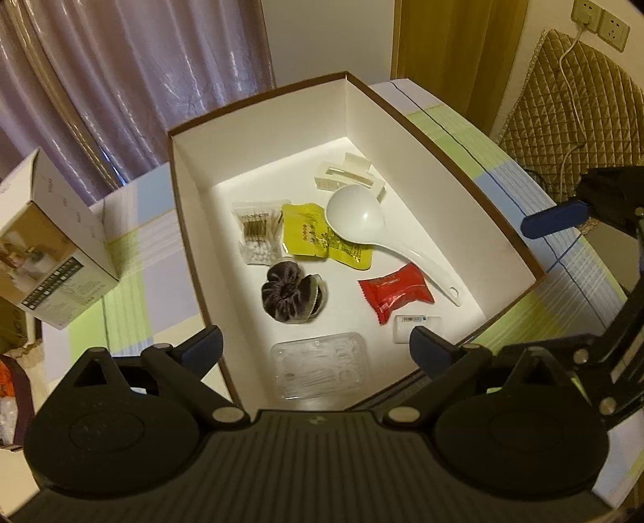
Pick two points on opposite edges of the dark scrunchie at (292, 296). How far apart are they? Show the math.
Actual size ≈ 6.1 cm
Edges: (266, 280), (321, 311)
Size in pixels = sqrt((321 - 266)^2 + (311 - 280)^2) = 63 px
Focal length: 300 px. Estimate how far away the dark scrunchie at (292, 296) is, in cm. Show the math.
Distance = focal length * actual size / size in pixels = 300 * 6.1 / 63 = 29.0 cm
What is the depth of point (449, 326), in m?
0.281
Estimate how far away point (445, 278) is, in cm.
30.4
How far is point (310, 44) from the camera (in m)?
0.735
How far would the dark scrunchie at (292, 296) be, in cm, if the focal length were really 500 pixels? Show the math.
Distance = focal length * actual size / size in pixels = 500 * 6.1 / 63 = 48.4 cm
